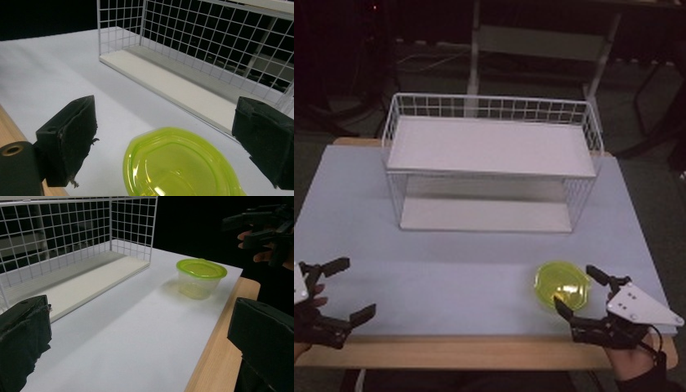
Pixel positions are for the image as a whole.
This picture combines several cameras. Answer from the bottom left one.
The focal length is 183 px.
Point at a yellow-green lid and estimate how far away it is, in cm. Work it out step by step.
Position in the image: (201, 268)
Endpoints: (176, 265), (227, 270)
Size in pixels = sqrt((227 - 176)^2 + (270 - 265)^2) = 51 px
True size ≈ 10.6 cm
Depth = focal length * true size / size in pixels = 183 * 10.6 / 51 = 38.0 cm
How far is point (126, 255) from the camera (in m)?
0.586
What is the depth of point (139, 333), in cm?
30.4
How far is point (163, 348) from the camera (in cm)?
28.0
